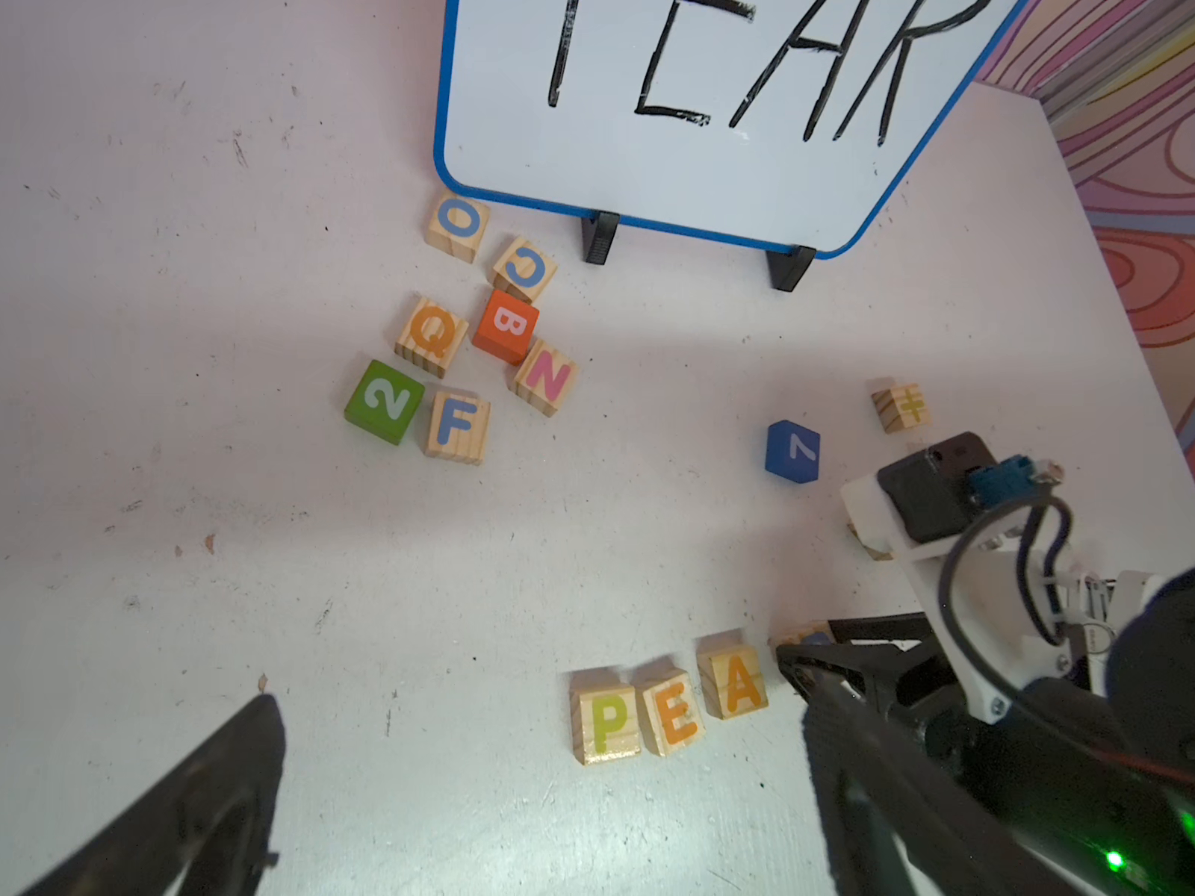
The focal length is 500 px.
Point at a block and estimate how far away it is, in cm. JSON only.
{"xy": [736, 681], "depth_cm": 27.1}
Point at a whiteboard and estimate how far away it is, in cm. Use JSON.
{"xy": [699, 169], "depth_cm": 30.4}
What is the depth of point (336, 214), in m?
0.28
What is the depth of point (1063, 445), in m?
0.42
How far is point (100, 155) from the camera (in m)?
0.26
